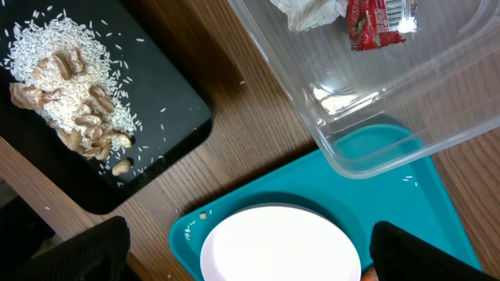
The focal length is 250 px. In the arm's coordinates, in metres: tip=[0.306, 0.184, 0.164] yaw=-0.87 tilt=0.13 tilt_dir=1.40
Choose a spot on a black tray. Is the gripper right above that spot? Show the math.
Black tray: pixel (167, 92)
Going straight down, the gripper lands at: (264, 115)
Error right in the image ~ -0.098 m
Error up in the image ~ 0.021 m
Image right, in the arm's axes = (cos(yaw), sin(yaw)) = (cos(-0.87), sin(-0.87)) = (0.645, -0.764)
Image up, in the arm's axes = (-sin(yaw), cos(yaw)) = (0.764, 0.645)
Move = error right * image right + error up * image up = -0.098 * (0.645, -0.764) + 0.021 * (0.764, 0.645) = (-0.047, 0.088) m
New position = tip + move = (0.306, 0.184) + (-0.047, 0.088) = (0.259, 0.272) m
Distance to move = sqrt((-0.047)**2 + 0.088**2) = 0.100 m
Lined up (within 0.02 m)? 0.100 >= 0.02, so no
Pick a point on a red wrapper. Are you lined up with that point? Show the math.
Red wrapper: pixel (372, 36)
Going straight down, the gripper lands at: (264, 115)
Error right in the image ~ 0.076 m
Error up in the image ~ 0.073 m
Image right, in the arm's axes = (cos(yaw), sin(yaw)) = (cos(-0.87), sin(-0.87)) = (0.645, -0.764)
Image up, in the arm's axes = (-sin(yaw), cos(yaw)) = (0.764, 0.645)
Move = error right * image right + error up * image up = 0.076 * (0.645, -0.764) + 0.073 * (0.764, 0.645) = (0.105, -0.011) m
New position = tip + move = (0.306, 0.184) + (0.105, -0.011) = (0.411, 0.173) m
Distance to move = sqrt(0.105**2 + (-0.011)**2) = 0.106 m
Lined up (within 0.02 m)? 0.106 >= 0.02, so no
